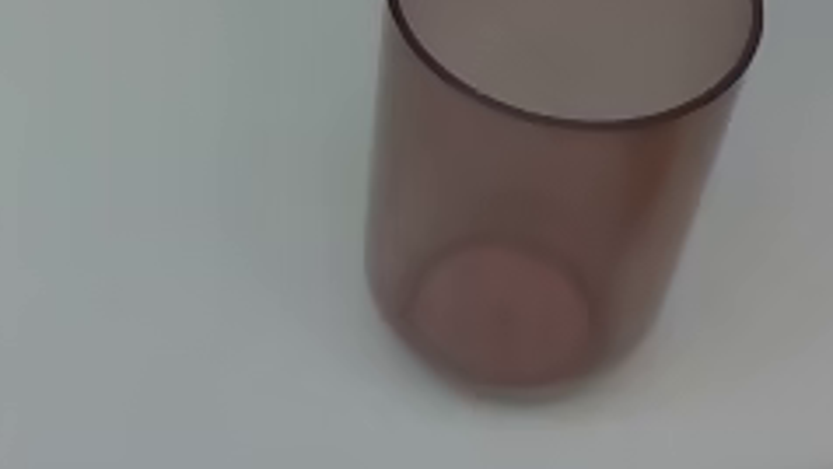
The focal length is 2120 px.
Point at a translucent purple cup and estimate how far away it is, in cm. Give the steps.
Position in the image: (575, 26)
Edge pixels: (379, 118), (718, 143)
Apparent span = √((718 − 379)² + (143 − 118)²) = 340 px
Real span ≈ 6.4 cm
Depth = focal length × real span ÷ apparent span = 2120 × 6.4 ÷ 340 = 39.9 cm
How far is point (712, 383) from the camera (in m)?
0.464
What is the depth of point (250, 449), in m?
0.448
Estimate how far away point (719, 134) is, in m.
0.402
